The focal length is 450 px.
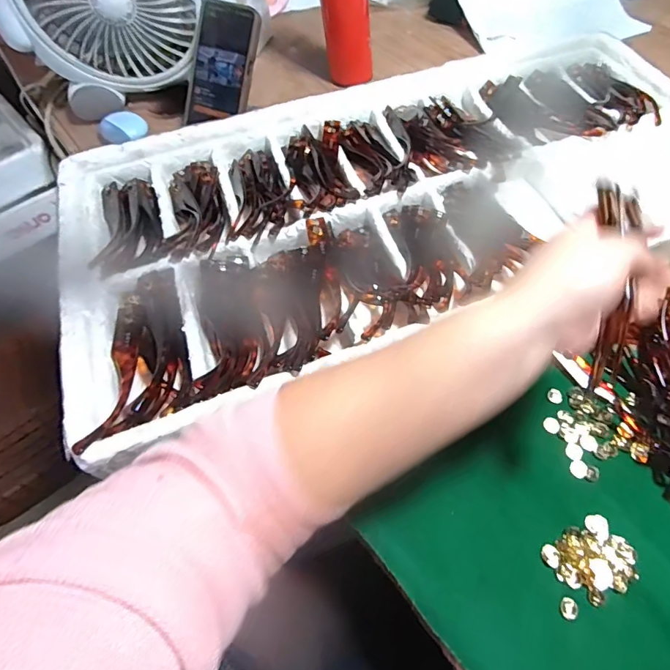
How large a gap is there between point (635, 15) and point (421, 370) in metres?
0.859

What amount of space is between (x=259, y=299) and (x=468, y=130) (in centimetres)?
32.1

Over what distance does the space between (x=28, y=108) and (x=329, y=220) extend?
57.6cm

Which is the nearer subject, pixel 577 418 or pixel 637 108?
pixel 577 418

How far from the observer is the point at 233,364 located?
391mm

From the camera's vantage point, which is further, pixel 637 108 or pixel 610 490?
pixel 637 108

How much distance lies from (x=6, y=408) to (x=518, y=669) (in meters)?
0.893

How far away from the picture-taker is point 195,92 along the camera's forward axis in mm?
581

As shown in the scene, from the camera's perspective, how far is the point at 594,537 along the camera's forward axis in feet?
1.052

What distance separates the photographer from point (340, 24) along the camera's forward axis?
58.7 cm

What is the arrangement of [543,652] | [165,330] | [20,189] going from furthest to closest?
[20,189] > [165,330] > [543,652]

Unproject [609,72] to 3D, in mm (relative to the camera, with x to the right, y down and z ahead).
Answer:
(370, -355, 532)

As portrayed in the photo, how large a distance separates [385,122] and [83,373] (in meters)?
0.423

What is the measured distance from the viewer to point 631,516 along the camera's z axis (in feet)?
1.078

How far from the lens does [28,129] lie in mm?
779

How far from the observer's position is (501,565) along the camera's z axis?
331 mm

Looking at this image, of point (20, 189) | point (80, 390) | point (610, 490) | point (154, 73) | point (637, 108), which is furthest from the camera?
point (20, 189)

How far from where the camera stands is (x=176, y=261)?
0.456 meters

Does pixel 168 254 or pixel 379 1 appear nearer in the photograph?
pixel 168 254

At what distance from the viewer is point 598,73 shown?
1.754 ft

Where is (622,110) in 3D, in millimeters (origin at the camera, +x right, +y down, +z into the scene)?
(360, -281, 493)

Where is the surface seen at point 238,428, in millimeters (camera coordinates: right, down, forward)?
(-51, 52, 270)

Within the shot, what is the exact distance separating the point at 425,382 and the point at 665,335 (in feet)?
1.012
